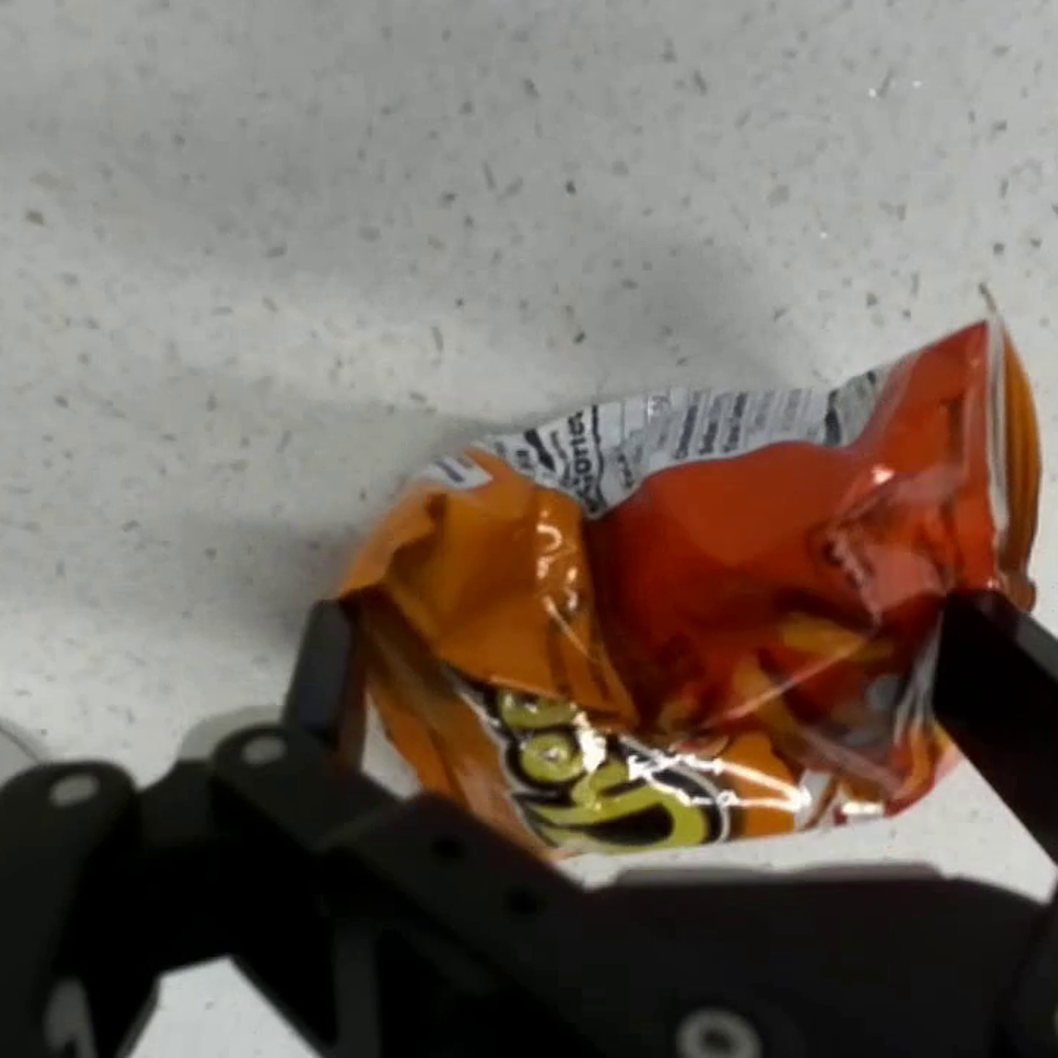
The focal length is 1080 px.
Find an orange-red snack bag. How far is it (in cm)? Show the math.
Pixel: (647, 585)
Endpoints: (665, 391), (760, 834)
Span in pixels = sqrt((760 - 665)^2 + (834 - 391)^2) = 453 px
True span ≈ 7.1 cm
Distance from the camera = focal length * true span / span in pixels = 1080 * 7.1 / 453 = 16.9 cm
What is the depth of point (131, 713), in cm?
22.3
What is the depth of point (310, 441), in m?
0.188
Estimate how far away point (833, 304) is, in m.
0.175
